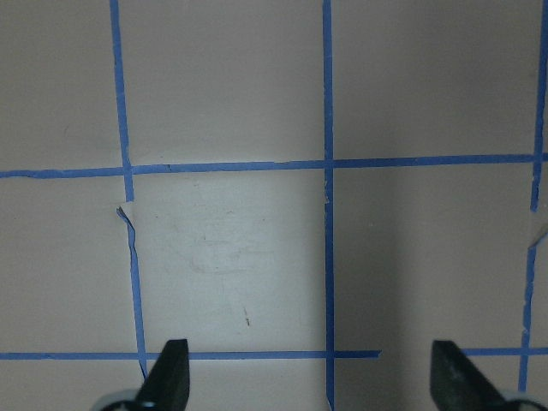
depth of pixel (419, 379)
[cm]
~50.3 centimetres.
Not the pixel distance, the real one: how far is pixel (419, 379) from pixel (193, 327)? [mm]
~296 millimetres.
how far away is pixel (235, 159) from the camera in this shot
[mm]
~470 millimetres.
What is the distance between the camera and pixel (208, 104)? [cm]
~46.2 centimetres.
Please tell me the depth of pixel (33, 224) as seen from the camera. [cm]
~49.1 centimetres.
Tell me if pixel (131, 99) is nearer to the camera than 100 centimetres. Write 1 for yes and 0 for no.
1
